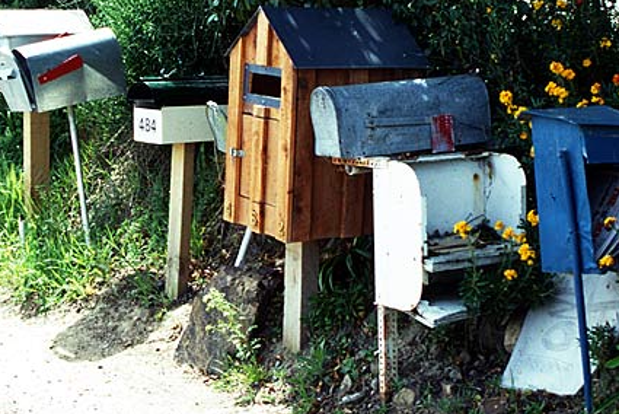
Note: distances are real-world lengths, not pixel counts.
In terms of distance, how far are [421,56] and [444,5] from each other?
0.96 ft

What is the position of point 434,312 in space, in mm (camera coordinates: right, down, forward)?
(462, 391, 4213)

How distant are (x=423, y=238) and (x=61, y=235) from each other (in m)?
3.19

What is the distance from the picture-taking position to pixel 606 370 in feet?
13.5

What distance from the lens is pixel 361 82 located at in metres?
4.84

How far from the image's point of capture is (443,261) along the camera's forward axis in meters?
4.21

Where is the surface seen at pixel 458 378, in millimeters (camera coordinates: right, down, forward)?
(583, 675, 4504)

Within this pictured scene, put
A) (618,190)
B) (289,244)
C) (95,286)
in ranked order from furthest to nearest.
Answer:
(95,286), (289,244), (618,190)

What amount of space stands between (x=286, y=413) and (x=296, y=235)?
2.49ft

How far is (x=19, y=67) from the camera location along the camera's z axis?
6.31 metres

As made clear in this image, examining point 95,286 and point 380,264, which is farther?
point 95,286

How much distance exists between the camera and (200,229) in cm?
629

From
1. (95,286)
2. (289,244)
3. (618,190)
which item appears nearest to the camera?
(618,190)

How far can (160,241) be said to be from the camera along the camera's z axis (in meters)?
6.48

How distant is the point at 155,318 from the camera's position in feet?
19.5

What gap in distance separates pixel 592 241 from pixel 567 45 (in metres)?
1.19

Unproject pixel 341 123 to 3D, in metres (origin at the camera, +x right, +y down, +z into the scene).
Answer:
(0.13, -0.33, 4.45)

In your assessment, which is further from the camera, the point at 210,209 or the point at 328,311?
the point at 210,209

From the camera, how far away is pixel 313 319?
16.8ft

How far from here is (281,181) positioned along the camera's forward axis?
15.9 ft

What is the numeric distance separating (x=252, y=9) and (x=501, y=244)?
188cm

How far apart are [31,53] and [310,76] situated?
88.0 inches
